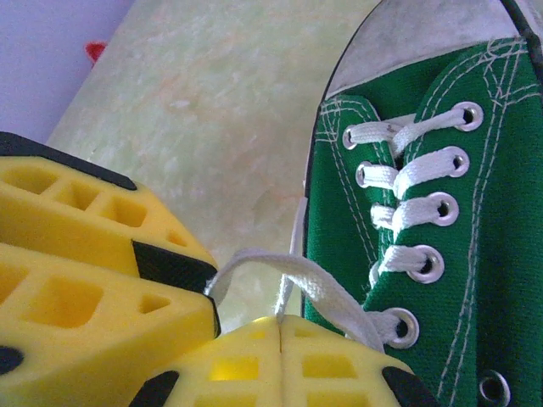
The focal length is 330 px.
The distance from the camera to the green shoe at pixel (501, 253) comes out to 8.5cm.
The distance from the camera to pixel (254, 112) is 22.2cm.
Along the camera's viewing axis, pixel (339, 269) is 11.7cm out.
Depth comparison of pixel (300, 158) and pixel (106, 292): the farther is pixel (300, 158).
